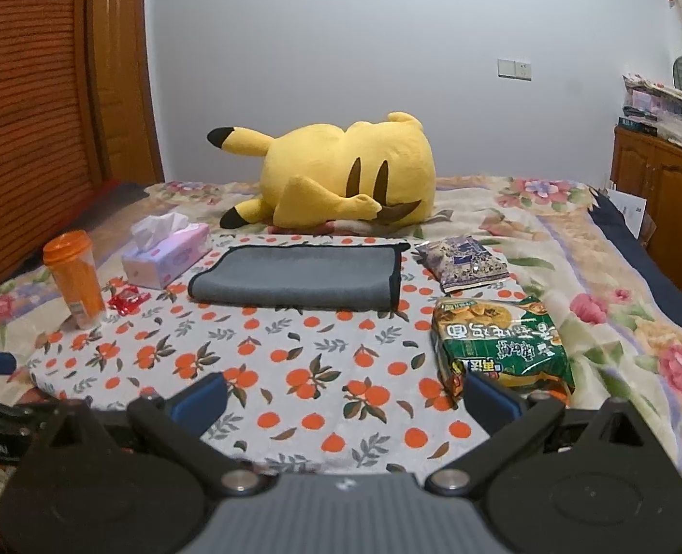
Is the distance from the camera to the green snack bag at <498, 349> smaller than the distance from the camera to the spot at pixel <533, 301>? yes
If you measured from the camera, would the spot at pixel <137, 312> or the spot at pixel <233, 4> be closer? the spot at pixel <137, 312>
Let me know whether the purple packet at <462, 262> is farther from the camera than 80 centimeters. no
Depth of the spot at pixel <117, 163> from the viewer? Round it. about 157 centimeters
